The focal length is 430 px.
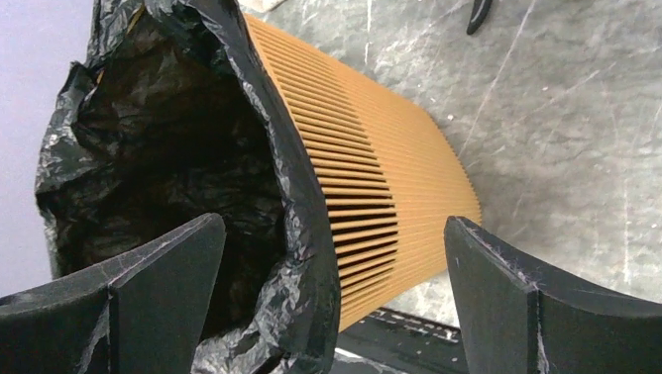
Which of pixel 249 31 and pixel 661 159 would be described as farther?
pixel 661 159

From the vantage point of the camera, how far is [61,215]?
27.5cm

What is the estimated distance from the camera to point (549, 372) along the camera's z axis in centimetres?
7.1

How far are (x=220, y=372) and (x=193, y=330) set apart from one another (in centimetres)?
8.7

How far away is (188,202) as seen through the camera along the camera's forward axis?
37.9cm

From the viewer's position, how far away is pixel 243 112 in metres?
0.350

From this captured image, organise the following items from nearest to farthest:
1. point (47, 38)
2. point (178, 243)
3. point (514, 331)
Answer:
point (514, 331), point (178, 243), point (47, 38)

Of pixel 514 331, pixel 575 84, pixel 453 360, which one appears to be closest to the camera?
pixel 514 331

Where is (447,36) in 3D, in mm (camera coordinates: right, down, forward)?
(129, -167, 462)

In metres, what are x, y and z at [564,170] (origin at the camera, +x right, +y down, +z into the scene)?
(0.218, -0.015, 0.390)

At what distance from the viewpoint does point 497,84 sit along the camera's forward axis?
1.405 ft

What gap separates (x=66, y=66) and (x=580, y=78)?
0.783 meters

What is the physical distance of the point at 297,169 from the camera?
0.195 m

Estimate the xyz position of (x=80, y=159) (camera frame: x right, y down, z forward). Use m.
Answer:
(-0.143, -0.016, 0.251)

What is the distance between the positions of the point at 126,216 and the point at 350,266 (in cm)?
18.9

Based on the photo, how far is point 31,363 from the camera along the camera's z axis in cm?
6.3

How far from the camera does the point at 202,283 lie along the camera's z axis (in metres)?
0.131

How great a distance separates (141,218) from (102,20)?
0.148 m

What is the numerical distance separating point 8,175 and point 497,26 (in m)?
0.747

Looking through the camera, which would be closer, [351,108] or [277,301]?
[277,301]

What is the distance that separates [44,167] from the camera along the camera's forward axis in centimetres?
25.1

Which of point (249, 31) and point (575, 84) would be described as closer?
point (249, 31)

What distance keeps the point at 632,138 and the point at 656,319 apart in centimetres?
39.0
